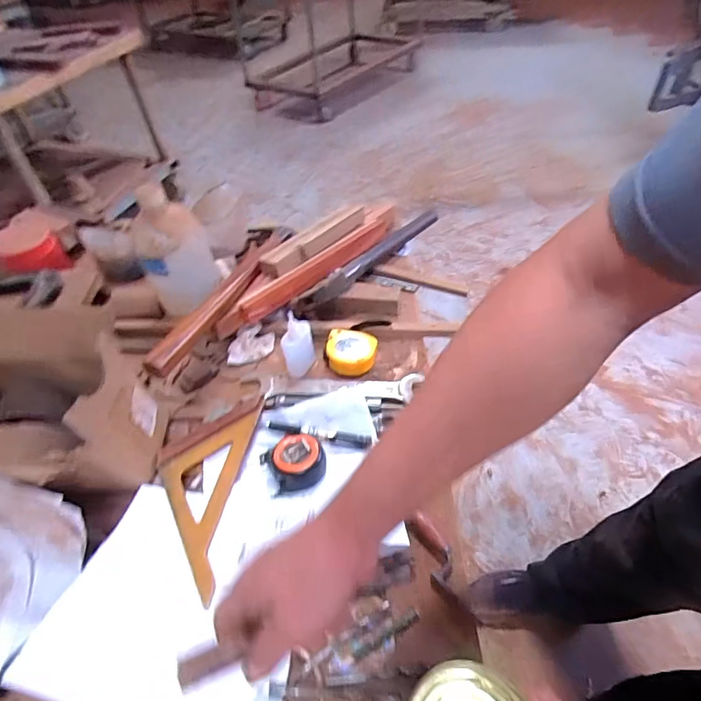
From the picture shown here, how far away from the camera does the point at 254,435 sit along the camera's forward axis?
1.799 feet

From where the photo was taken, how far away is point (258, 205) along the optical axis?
2.109 m

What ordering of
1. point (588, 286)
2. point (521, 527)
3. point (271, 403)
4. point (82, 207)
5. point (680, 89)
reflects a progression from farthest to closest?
point (680, 89)
point (82, 207)
point (521, 527)
point (271, 403)
point (588, 286)

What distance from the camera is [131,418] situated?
1.592ft

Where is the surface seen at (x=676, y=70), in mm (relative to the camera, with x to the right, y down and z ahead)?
(1338, -1150, 1892)

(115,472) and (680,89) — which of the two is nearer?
(115,472)

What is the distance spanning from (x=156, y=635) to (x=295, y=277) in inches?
18.17

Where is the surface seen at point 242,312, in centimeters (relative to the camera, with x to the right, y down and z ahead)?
(-14.7, -5.2, 62.7)

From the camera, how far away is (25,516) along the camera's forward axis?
42.3cm

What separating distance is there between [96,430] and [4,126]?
4.984ft

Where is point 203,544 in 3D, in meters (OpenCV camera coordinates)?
(-0.154, 0.203, 0.480)

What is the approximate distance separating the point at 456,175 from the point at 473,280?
746mm

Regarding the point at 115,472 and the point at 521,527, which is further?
the point at 521,527

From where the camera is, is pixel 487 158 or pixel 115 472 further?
pixel 487 158

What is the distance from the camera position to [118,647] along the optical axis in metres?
0.389

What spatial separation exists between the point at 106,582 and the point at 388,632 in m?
0.262

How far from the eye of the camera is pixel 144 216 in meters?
0.586

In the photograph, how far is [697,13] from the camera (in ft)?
5.640

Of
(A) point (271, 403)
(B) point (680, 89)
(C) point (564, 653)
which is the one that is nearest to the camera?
(A) point (271, 403)

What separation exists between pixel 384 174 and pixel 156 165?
106.4 centimetres

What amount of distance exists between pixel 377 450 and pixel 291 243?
0.456 meters

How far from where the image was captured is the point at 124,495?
52.4 cm

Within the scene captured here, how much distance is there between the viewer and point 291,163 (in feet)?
7.534
